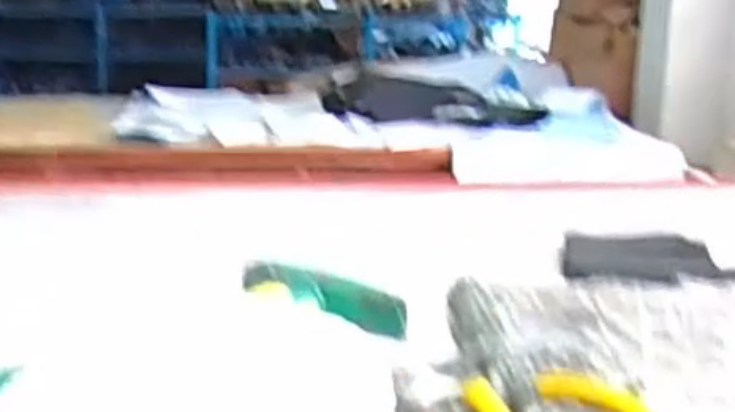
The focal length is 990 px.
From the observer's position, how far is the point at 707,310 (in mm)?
488

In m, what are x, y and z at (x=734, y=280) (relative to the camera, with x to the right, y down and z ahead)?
(0.192, 0.039, 0.541)

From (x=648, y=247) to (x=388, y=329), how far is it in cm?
22.3

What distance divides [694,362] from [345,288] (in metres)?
0.160

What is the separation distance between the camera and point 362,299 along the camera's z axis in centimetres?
47.7

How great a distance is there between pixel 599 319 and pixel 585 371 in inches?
2.81

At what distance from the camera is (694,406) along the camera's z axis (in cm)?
37.1

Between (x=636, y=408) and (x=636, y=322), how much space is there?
11.3 cm

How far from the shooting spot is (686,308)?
0.487 meters

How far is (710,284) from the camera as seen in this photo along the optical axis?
528 millimetres

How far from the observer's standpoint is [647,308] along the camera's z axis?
19.04 inches

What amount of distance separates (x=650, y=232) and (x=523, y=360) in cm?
28.6

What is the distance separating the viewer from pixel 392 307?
47.0 centimetres

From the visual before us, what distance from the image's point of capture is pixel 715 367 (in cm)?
41.6

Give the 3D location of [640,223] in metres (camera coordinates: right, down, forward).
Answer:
(0.184, 0.012, 0.690)

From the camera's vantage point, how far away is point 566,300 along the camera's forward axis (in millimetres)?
491

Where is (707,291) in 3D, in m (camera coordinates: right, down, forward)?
(0.171, 0.044, 0.520)

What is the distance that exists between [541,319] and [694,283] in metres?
0.117
